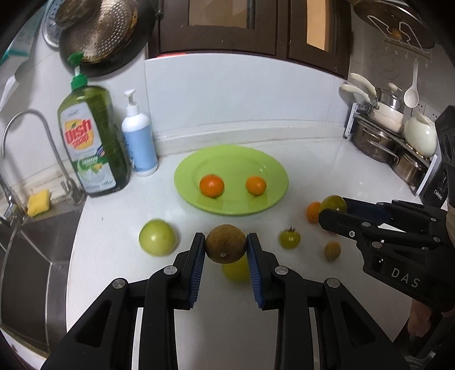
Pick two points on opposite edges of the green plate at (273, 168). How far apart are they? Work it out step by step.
Actual size: about 21.8 cm
Opposite edges: (173, 178), (288, 182)
Apparent size = sqrt((288 - 173)^2 + (182 - 178)^2) = 115 px
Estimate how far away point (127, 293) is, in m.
0.062
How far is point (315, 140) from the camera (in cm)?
53.9
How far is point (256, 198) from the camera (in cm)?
29.5
